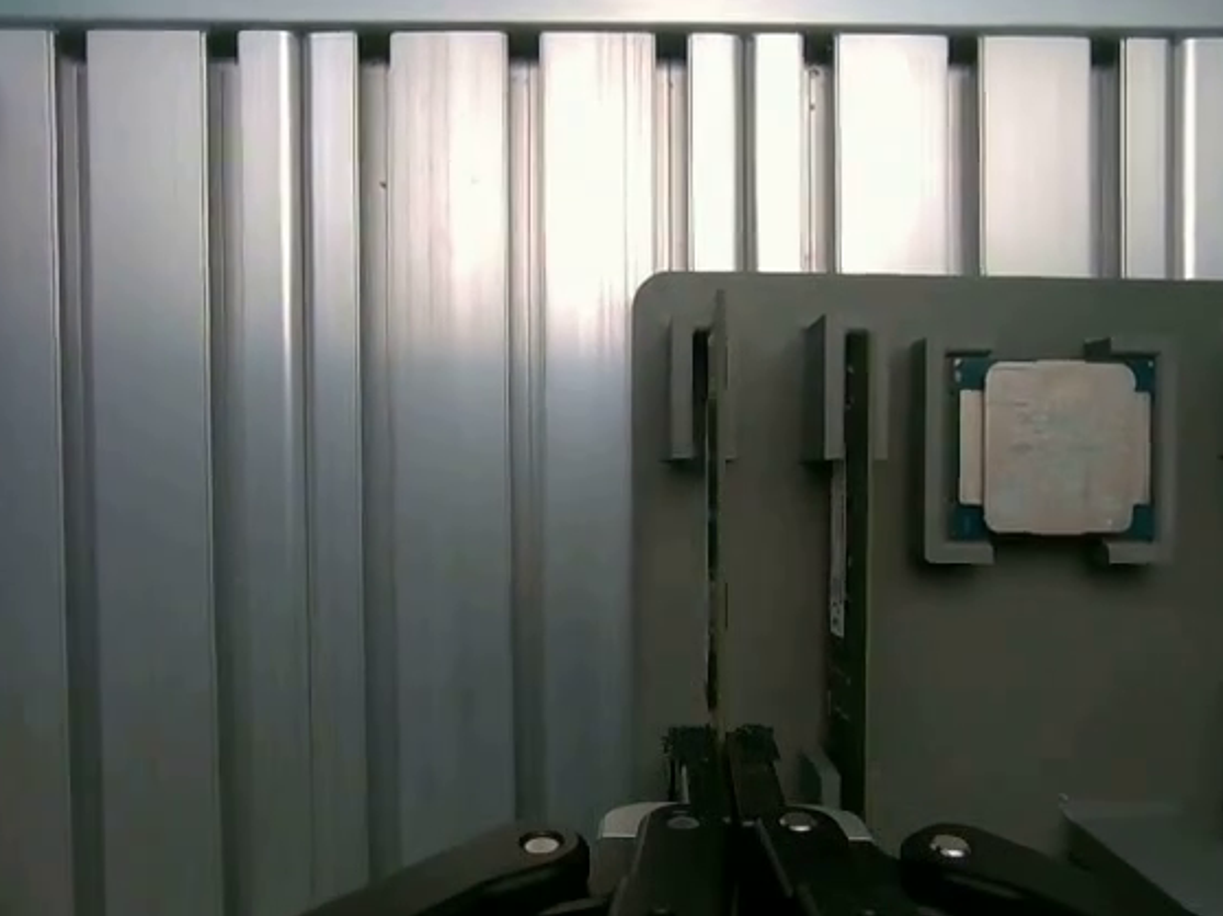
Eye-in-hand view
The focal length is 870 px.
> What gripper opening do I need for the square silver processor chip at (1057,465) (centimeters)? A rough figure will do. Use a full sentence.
A gripper closing on the square silver processor chip at (1057,465) needs an opening of about 5 cm.
